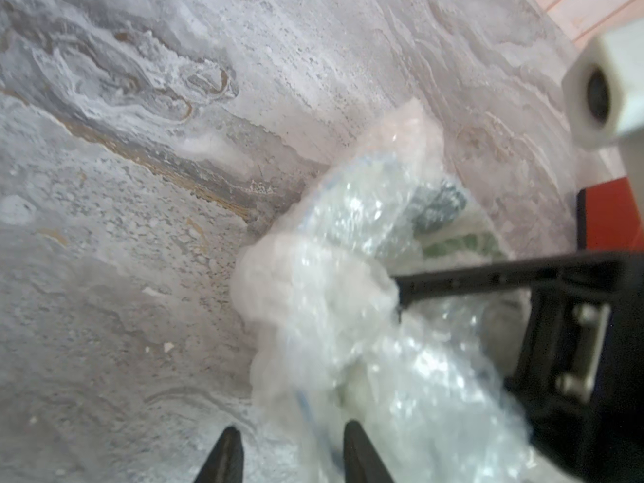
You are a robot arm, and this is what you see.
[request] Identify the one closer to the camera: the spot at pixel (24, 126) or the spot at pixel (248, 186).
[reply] spot at pixel (24, 126)
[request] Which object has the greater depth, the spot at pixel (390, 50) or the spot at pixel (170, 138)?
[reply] spot at pixel (390, 50)
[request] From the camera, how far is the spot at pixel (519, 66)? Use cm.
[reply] 34.2
